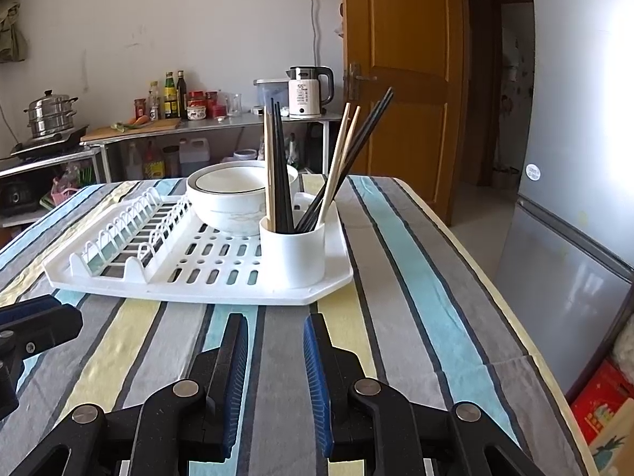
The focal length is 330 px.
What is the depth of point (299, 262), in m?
0.324
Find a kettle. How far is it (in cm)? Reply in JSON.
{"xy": [306, 98], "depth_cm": 135.8}
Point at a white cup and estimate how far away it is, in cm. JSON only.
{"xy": [291, 259], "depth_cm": 32.3}
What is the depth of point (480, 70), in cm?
235.4
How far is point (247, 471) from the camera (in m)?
0.177
